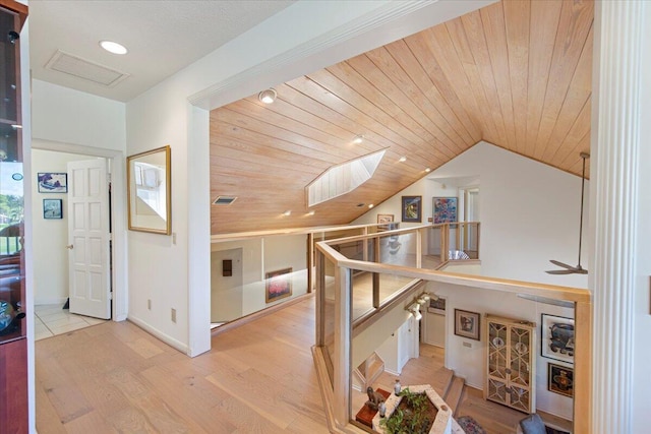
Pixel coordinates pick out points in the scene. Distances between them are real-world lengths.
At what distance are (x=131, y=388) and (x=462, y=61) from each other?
139 inches

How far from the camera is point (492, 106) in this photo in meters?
3.26

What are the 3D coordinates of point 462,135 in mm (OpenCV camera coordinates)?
(2492, -1482, 5047)

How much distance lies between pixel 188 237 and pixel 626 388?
8.61 ft

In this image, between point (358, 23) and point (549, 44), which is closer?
point (358, 23)

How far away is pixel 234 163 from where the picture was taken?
3.11 m

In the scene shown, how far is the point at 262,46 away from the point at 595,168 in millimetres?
1819

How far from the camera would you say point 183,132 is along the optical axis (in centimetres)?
238

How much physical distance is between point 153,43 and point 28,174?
123 centimetres

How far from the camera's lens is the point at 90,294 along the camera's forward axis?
10.8ft

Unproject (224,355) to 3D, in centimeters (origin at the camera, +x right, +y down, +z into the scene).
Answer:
(-89, 122, 244)

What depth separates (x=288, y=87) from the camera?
2.35 metres

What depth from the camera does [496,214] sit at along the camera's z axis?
19.2 feet

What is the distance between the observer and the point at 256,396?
1906mm

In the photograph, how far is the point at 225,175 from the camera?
3191 millimetres

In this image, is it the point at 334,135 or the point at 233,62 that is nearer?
the point at 233,62

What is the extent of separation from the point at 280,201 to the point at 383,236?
170 centimetres

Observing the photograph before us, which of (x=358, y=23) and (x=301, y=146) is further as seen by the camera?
(x=301, y=146)

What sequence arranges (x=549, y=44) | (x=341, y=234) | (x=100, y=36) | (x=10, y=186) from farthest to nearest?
(x=341, y=234), (x=100, y=36), (x=549, y=44), (x=10, y=186)

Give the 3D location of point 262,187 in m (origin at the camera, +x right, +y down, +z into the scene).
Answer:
(-0.85, -0.40, 3.77)

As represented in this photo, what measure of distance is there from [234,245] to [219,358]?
2903mm

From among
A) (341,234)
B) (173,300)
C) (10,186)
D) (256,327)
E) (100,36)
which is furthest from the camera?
(341,234)

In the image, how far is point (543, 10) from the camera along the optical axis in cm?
138
